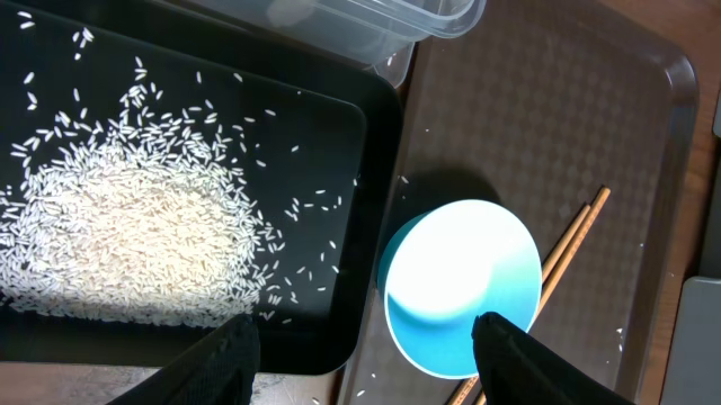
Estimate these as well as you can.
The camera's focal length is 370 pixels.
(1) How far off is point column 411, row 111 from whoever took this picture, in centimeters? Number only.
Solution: 27.1
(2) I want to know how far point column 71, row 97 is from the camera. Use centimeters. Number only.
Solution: 20.4
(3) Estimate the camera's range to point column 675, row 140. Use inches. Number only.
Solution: 14.1
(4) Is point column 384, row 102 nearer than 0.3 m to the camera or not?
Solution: Yep
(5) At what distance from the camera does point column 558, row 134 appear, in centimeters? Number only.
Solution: 31.6
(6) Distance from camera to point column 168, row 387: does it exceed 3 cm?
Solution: Yep
